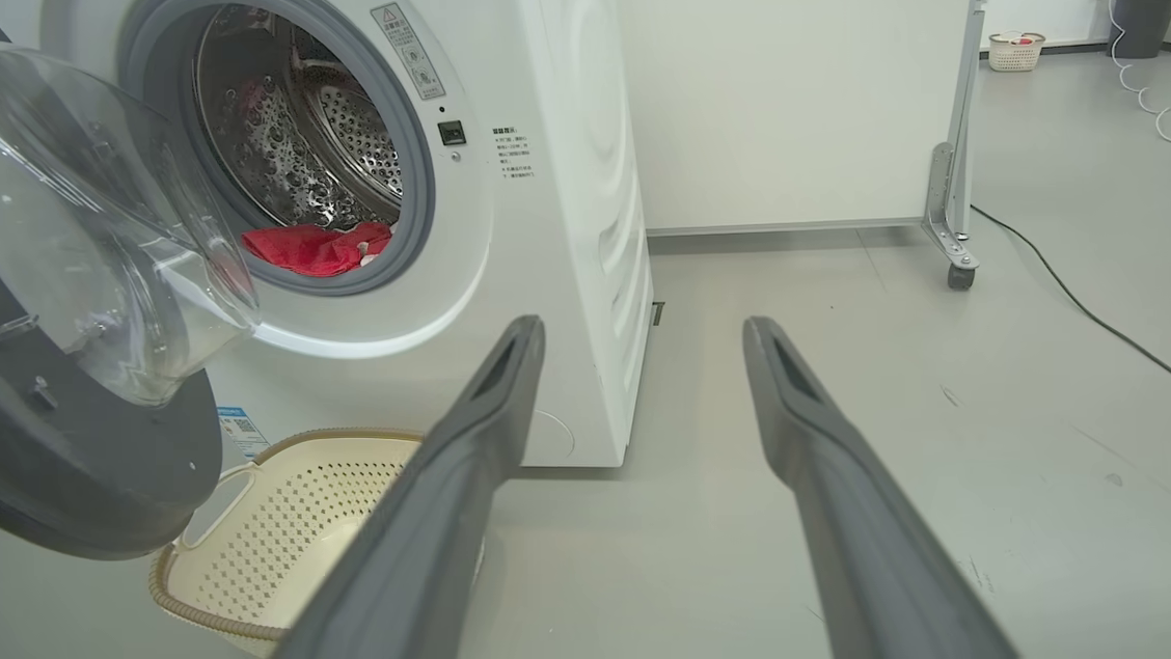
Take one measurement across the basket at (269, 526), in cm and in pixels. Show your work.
Real size ~ 21.8 cm
Endpoints: (199, 625), (340, 429)
Apparent size = sqrt((340 - 199)**2 + (625 - 429)**2) = 241 px
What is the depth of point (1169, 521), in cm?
49.1
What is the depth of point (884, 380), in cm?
72.6
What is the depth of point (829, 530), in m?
0.064
